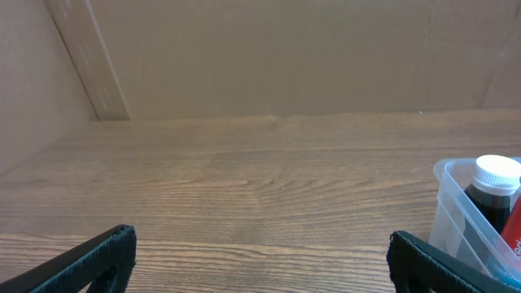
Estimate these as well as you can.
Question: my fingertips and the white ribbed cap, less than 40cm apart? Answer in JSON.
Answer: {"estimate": true}

